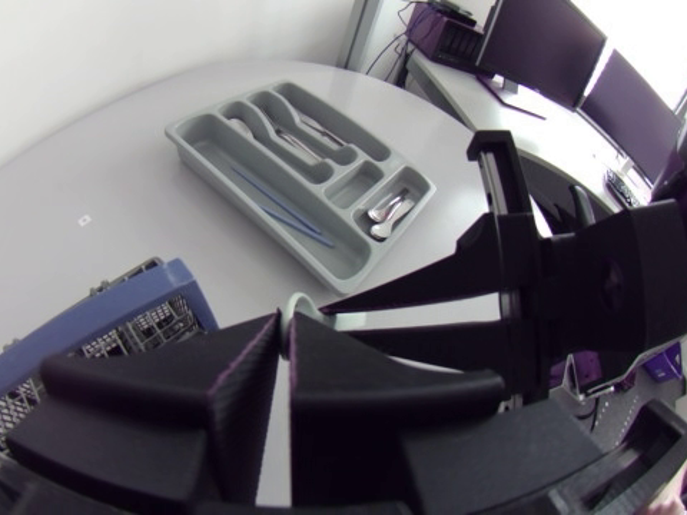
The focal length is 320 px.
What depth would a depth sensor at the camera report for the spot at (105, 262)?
Maybe 32.5 cm.
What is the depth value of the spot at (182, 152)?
It's roughly 42.3 cm from the lens.
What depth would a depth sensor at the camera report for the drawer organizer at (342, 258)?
43.4 cm.
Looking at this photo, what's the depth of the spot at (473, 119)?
The camera is 84.9 cm from the spot at (473, 119).
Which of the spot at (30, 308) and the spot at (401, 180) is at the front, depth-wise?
The spot at (30, 308) is in front.
